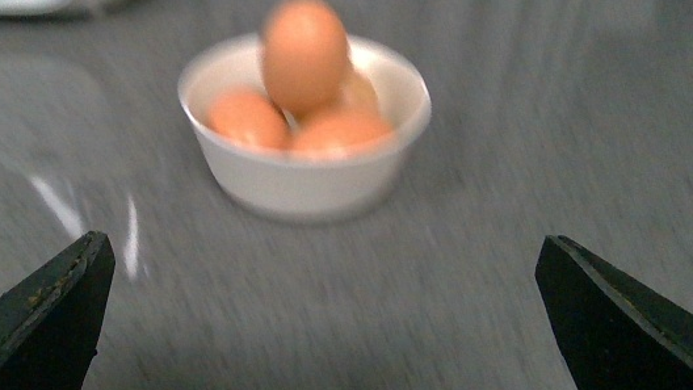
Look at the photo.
how far forward must the claw go to be level with the egg at (306, 65)
Round it. -> About 14 cm
Find the distance between the bowl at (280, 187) and the camera. Round it. -> About 22 cm
